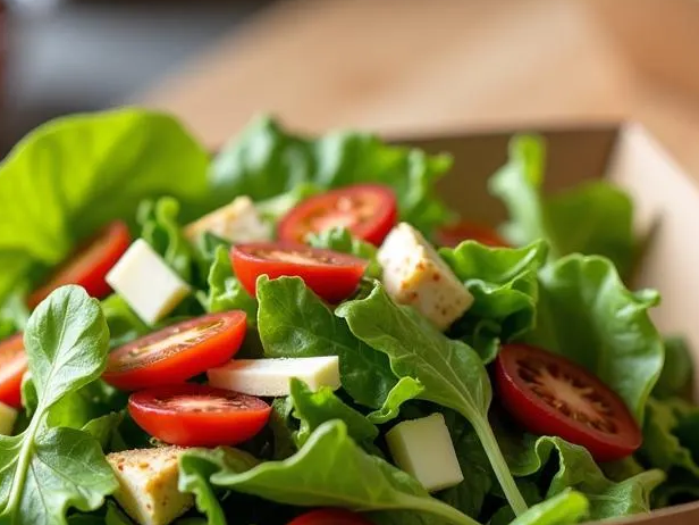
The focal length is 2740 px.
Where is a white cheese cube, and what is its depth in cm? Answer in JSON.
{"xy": [277, 375], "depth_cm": 50.7}
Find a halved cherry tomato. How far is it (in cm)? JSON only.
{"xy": [176, 351], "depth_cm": 51.6}
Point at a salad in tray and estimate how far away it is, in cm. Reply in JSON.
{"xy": [261, 367], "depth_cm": 51.2}
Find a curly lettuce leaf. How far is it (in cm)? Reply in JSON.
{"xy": [65, 200], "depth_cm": 58.3}
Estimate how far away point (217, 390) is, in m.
0.52
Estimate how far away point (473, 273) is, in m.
0.54
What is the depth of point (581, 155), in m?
0.63
